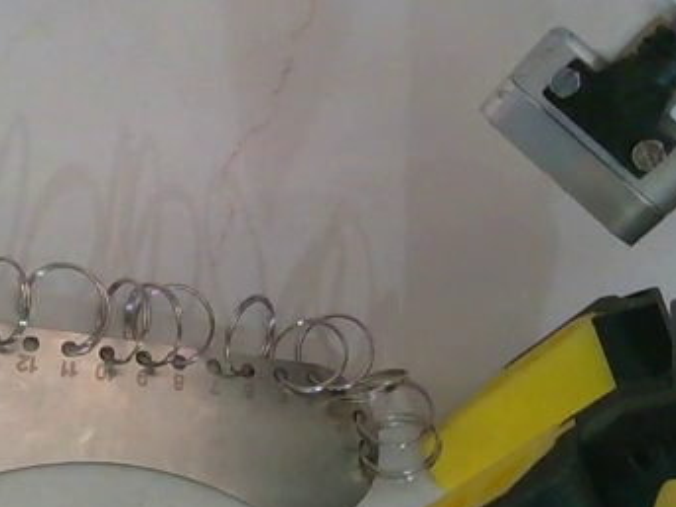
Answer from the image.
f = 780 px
(1) What's the camera depth reading for the spot at (511, 294) (inches)?
Solution: 11
(2) Could you estimate how far the spot at (430, 89) is from the camera (inches)?
Solution: 12
(3) Let me check the distance from the spot at (318, 470) to the spot at (184, 188). [inches]
Solution: 4
(4) Depth estimate for the spot at (312, 127), please. [inches]
Solution: 11
